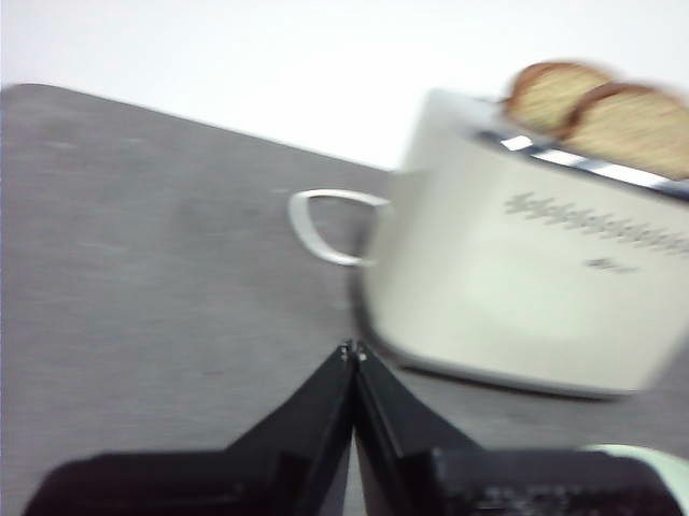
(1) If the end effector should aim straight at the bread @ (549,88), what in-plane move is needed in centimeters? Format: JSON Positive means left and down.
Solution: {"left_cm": -14.6, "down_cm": -6.3}
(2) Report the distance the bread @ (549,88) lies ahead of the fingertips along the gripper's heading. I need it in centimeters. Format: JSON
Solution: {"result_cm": 27.0}
